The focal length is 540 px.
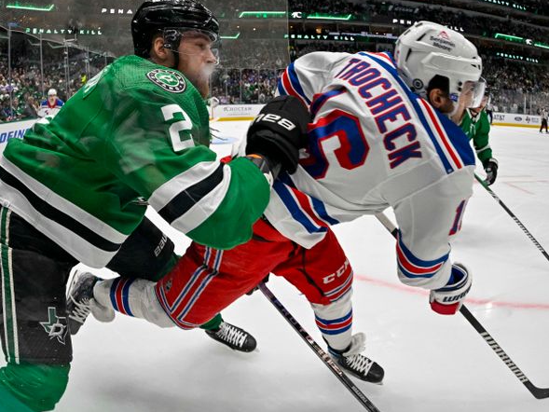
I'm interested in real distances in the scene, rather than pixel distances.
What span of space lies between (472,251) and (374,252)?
0.69m

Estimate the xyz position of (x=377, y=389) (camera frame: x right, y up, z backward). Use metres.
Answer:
(0.36, -0.64, -1.90)

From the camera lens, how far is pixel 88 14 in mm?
6925

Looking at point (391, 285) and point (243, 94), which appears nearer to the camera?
point (391, 285)

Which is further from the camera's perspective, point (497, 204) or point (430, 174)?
point (497, 204)

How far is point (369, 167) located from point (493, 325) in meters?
1.44

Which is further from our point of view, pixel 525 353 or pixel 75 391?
pixel 525 353

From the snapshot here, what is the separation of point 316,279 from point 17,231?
3.09ft

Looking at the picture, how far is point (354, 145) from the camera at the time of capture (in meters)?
1.43

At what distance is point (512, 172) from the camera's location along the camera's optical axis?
7220mm

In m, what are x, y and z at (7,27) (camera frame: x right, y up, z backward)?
(-2.20, 1.47, -4.53)

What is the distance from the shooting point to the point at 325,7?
898 inches

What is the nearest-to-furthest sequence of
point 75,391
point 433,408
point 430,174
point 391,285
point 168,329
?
1. point 75,391
2. point 430,174
3. point 433,408
4. point 168,329
5. point 391,285

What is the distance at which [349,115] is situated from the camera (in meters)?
1.45

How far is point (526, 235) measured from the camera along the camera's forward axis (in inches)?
161

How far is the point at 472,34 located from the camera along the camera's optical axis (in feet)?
81.6

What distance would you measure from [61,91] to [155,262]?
11.4 feet

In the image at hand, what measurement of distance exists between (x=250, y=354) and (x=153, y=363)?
0.37m

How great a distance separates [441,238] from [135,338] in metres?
1.21

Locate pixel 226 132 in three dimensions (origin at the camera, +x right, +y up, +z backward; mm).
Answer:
(-995, 1504, -11209)

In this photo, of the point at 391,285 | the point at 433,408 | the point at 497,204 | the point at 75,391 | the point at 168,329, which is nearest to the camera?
the point at 75,391

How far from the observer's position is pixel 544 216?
4712mm

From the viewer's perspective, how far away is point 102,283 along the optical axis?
6.04 feet
